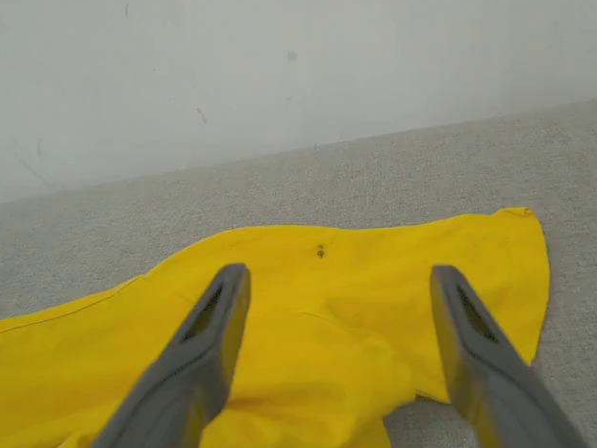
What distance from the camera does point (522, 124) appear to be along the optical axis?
372 millimetres

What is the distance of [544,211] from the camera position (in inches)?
10.86

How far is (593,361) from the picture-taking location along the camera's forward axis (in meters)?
0.196

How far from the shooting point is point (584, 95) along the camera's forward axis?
0.487 meters

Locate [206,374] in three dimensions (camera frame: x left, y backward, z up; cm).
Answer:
(1.6, -8.5, -2.6)

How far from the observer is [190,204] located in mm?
392

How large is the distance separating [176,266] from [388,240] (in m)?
0.128

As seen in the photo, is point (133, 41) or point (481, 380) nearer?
point (481, 380)

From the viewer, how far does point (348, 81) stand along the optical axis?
514mm

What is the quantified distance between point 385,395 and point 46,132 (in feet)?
1.897

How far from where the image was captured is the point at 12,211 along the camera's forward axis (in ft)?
1.584

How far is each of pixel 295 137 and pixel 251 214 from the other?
23.7 cm

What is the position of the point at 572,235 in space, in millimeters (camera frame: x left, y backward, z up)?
(-155, -256, -6)

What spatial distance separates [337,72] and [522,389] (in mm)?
477

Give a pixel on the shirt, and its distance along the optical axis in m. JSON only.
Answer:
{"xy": [18, 393], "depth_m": 0.258}

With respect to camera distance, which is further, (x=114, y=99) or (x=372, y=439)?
(x=114, y=99)

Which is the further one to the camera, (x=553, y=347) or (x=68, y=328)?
(x=68, y=328)

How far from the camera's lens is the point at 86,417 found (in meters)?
0.236
